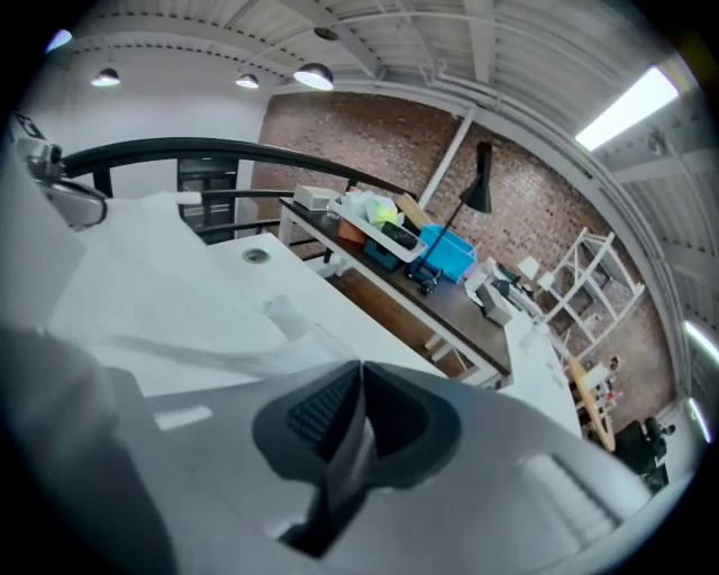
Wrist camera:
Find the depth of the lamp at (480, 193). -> 18.4 inches.
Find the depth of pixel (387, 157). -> 96.2 inches.
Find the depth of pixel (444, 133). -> 73.1 inches.
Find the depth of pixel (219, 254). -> 12.9 inches.
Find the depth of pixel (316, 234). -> 27.9 inches.
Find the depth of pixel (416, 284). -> 23.1 inches.
